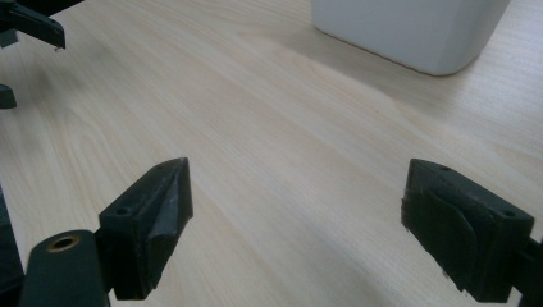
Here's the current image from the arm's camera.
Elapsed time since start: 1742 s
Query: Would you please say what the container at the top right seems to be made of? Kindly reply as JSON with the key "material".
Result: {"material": "plastic"}
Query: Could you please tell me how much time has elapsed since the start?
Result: 1742 s
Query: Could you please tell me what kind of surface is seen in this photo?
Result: A flat tabletop with a wood-grain look
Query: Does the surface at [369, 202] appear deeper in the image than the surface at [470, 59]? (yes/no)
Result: no
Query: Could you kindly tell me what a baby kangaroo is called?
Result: A joey
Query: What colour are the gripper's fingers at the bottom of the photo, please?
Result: Black
